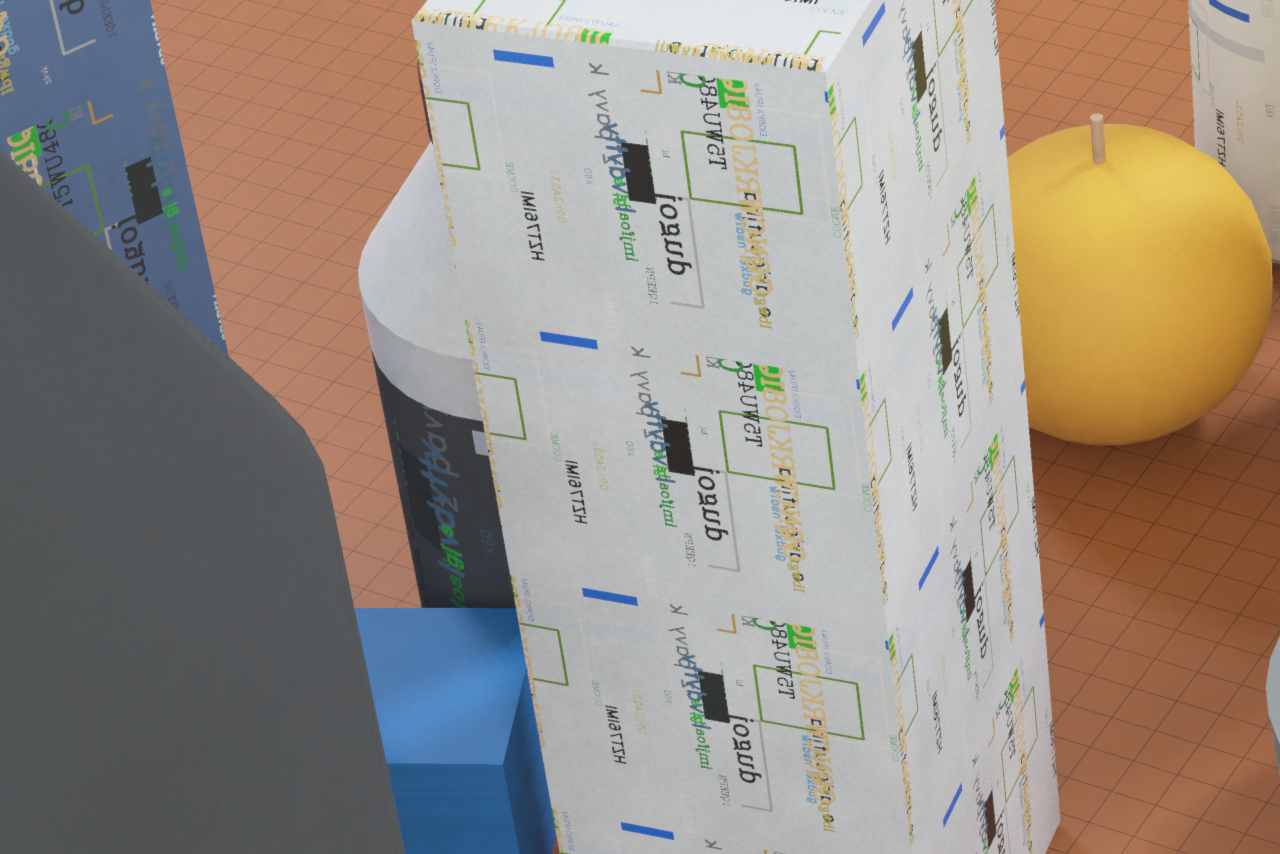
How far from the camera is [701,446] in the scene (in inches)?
26.08

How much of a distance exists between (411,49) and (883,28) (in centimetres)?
39.1

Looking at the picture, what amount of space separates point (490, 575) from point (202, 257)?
8.2cm

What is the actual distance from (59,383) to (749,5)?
0.18m

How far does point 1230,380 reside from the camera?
0.84 metres

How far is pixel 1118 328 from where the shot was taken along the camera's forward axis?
82.6cm

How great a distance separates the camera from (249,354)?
923 millimetres

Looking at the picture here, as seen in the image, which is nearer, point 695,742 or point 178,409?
point 178,409

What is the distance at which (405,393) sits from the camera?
0.77 metres

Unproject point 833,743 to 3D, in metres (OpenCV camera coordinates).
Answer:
(0.031, 0.050, 0.692)

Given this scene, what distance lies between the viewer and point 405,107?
99.0cm

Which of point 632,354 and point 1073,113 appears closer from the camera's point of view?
point 632,354

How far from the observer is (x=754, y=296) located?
63.9 centimetres

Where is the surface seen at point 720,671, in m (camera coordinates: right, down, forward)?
(0.013, 0.039, 0.691)

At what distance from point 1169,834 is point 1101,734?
0.03m

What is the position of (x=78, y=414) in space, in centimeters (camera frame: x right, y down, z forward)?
(-6.0, -0.1, 46.9)

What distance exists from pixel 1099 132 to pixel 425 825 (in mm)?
191

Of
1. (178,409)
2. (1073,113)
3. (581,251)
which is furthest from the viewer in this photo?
(1073,113)

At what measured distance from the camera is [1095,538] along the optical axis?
0.84 m

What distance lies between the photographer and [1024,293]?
32.73 inches

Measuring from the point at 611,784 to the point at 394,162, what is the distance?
0.936ft

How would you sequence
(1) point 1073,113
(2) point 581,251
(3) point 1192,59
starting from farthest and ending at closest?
(1) point 1073,113 > (3) point 1192,59 > (2) point 581,251
